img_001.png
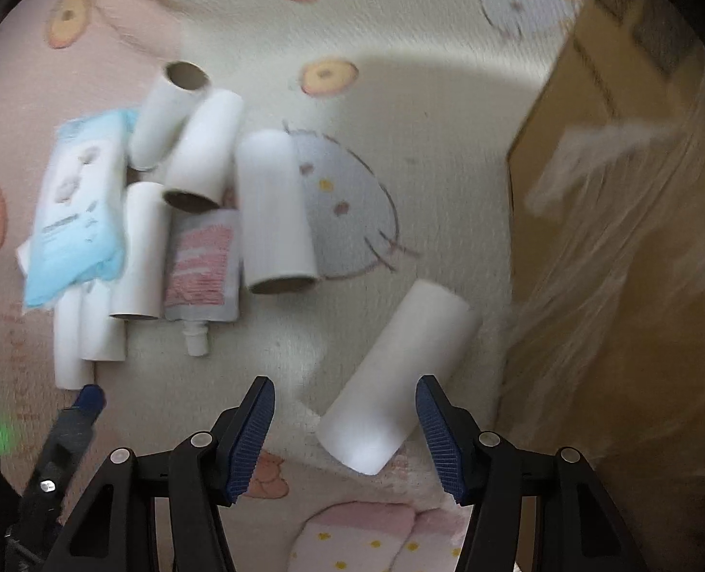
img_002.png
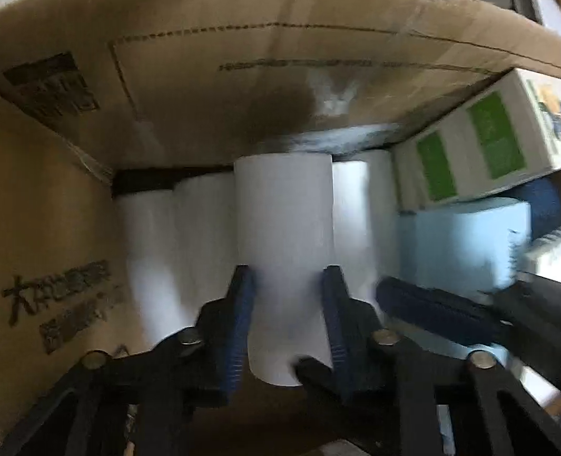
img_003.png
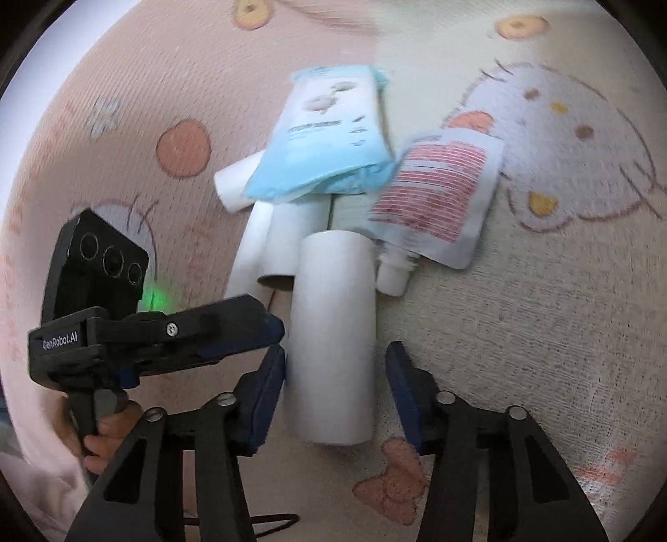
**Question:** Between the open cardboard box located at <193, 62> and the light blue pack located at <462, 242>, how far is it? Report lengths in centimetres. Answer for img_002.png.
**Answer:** It comes to 13.1 centimeters.

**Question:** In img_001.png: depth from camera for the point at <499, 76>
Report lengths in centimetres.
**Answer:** It's 20.6 centimeters away.

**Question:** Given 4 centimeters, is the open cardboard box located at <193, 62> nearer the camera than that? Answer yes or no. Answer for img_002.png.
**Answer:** no

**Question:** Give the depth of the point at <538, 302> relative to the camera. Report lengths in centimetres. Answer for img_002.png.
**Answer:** Depth: 10.3 centimeters.

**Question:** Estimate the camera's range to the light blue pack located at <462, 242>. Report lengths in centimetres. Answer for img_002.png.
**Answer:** Somewhere near 13.2 centimeters.

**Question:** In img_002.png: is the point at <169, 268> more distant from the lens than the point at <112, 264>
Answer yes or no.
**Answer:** yes

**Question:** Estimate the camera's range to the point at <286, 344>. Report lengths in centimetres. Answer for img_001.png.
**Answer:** 17.3 centimeters or so.

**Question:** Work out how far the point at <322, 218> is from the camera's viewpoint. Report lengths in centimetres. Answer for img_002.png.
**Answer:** Depth: 12.3 centimeters.

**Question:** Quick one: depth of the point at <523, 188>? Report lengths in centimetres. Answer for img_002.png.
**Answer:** Its depth is about 14.2 centimeters.

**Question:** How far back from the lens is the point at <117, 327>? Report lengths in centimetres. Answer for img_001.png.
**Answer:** About 17.3 centimeters.

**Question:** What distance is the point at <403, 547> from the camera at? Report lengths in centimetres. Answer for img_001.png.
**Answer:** It's 13.3 centimeters away.

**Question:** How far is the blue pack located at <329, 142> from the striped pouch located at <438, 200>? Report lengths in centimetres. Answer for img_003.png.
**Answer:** About 8.7 centimeters, straight-line.

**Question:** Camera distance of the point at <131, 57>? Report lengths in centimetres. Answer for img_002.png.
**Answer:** It's roughly 6.4 centimeters from the lens.

